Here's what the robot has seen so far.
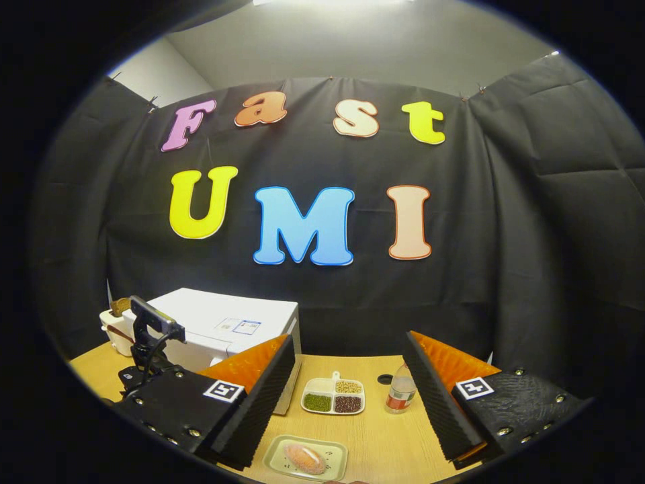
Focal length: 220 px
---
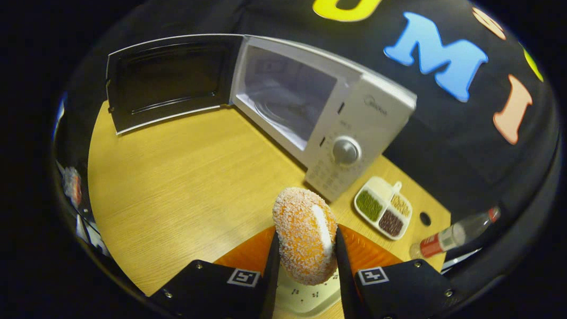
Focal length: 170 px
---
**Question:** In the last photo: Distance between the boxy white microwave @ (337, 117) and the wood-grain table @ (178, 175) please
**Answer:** Between the boxy white microwave @ (337, 117) and the wood-grain table @ (178, 175), the distance is 301 mm.

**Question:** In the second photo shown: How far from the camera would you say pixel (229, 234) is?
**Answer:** From where the picture was taken, pixel (229, 234) is about 232 mm away.

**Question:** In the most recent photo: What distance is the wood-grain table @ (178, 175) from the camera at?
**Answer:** The range from the camera to the wood-grain table @ (178, 175) is 279 mm.

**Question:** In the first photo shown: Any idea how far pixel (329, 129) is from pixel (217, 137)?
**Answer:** The distance from pixel (329, 129) to pixel (217, 137) is 467 mm.

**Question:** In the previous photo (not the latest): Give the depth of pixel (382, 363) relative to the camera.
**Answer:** The distance from the camera to pixel (382, 363) is 564 mm.

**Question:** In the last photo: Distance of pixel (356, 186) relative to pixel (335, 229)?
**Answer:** Measured point to point, pixel (335, 229) and pixel (356, 186) are 283 mm apart.

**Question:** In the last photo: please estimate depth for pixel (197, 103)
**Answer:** From where the picture was taken, pixel (197, 103) is about 377 mm away.

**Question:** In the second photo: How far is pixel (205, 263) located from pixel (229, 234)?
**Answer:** Going straight from pixel (205, 263) to pixel (229, 234) covers 177 mm.

